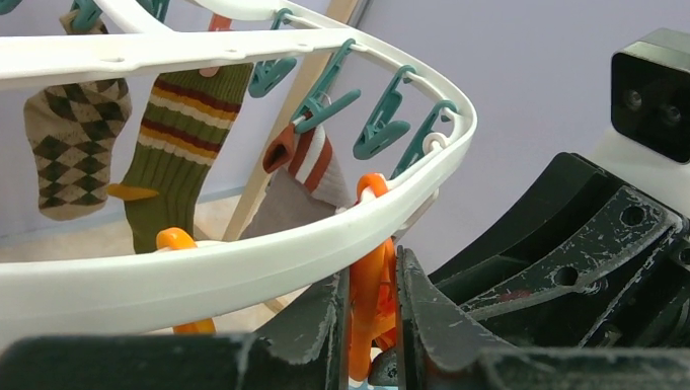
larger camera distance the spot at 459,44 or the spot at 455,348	The spot at 459,44.
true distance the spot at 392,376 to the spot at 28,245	637 millimetres.
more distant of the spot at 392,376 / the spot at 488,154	The spot at 488,154.
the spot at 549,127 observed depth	615 millimetres.
